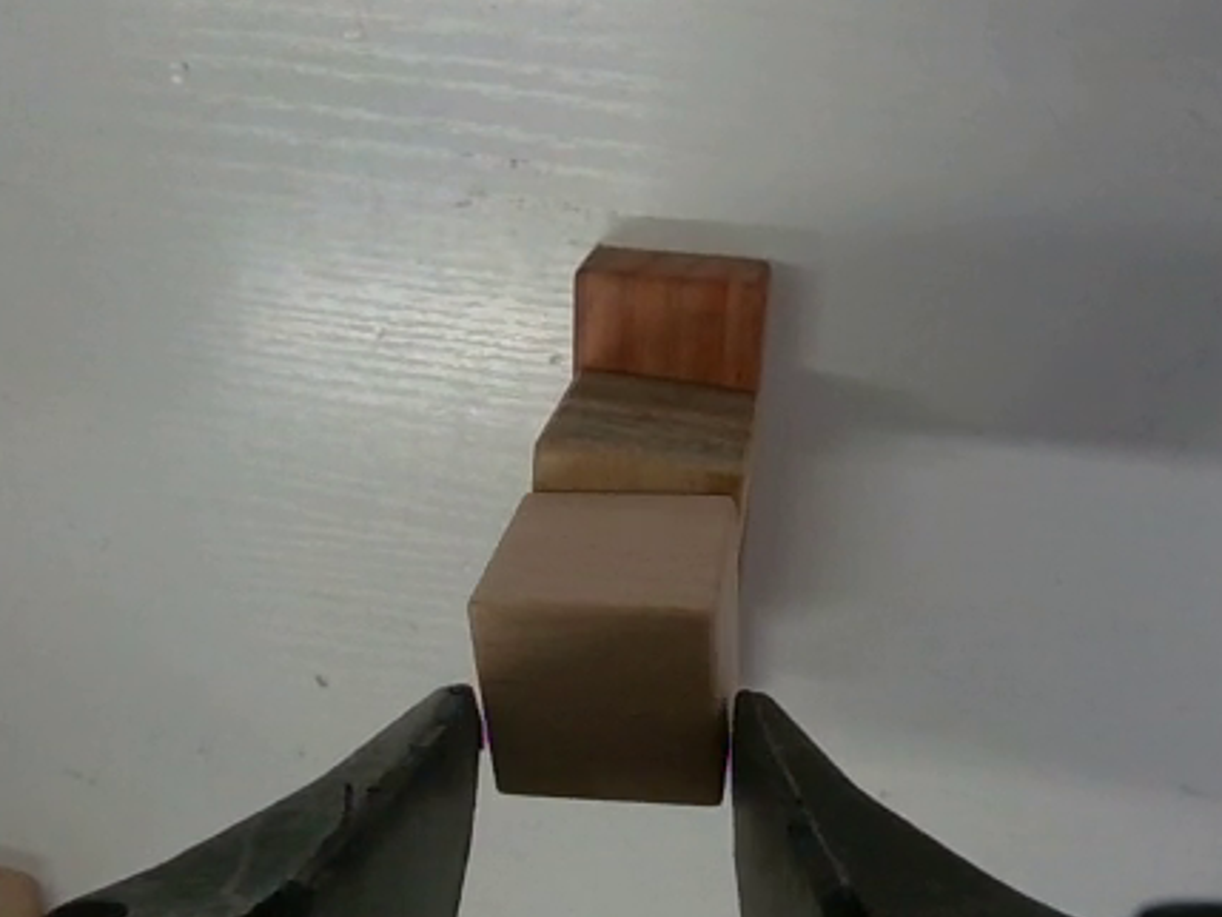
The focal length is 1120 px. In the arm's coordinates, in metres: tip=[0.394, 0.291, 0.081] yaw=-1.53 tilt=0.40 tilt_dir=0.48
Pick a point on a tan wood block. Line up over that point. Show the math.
Tan wood block: at (602, 610)
Where the gripper would land: (601, 717)
Error right in the picture ≈ 0.002 m
Error up in the picture ≈ 0.022 m
Picture right, in the arm's axes = (cos(yaw), sin(yaw)) = (cos(-1.53), sin(-1.53)) = (0.041, -0.999)
Picture up, in the arm's axes = (-sin(yaw), cos(yaw)) = (0.999, 0.041)
Move = error right × picture right + error up × picture up = 0.002 × (0.041, -0.999) + 0.022 × (0.999, 0.041) = (0.022, -0.001) m
Goal = tip + move = (0.394, 0.291) + (0.022, -0.001) = (0.416, 0.290) m
Distance to move = √(0.022² + (-0.001)²) = 0.022 m
Lined up to begin with (within 0.02 m)? 0.022 ≥ 0.02, so no
